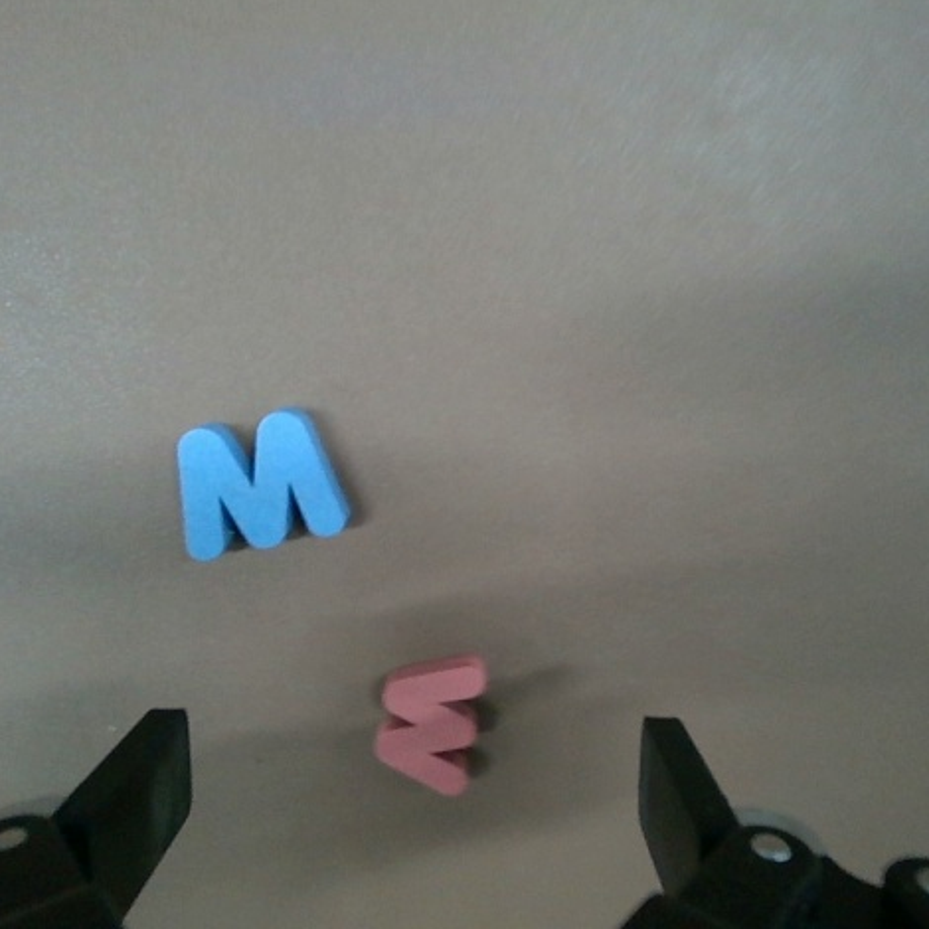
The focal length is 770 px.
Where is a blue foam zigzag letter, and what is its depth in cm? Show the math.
Pixel: (261, 485)
Edge pixels: (180, 497), (333, 468)
Size in the image = sqrt((333 - 180)**2 + (497 - 468)**2) = 156 px
Actual size ~ 3.6 cm
Depth = focal length * actual size / size in the image = 770 * 3.6 / 156 = 17.8 cm
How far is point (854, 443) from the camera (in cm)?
18.0
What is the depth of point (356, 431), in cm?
18.1
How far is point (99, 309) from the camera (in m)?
0.175
